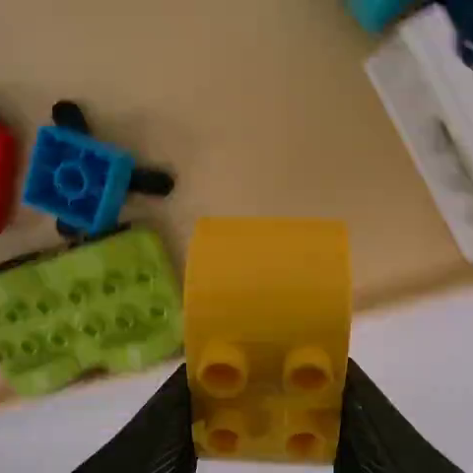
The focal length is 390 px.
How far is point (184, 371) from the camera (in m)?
0.08
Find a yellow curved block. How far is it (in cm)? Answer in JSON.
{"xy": [269, 283], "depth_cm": 7.2}
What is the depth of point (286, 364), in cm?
7.3
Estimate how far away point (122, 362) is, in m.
0.17
